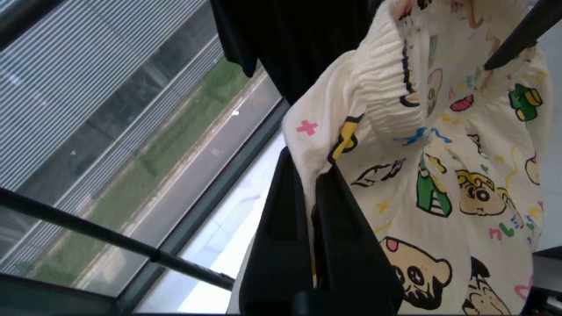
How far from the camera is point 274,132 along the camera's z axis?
78.67 inches

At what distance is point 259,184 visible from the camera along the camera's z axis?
1.802m

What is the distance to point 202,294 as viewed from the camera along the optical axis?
1.515 metres

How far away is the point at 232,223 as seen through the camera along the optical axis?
68.08 inches

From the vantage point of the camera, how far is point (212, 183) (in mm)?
1940

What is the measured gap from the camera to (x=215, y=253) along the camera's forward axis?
5.406 ft

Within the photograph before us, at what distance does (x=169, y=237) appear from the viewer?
1.873 metres

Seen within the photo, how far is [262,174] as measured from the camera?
6.036ft

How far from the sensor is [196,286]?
1.543 m
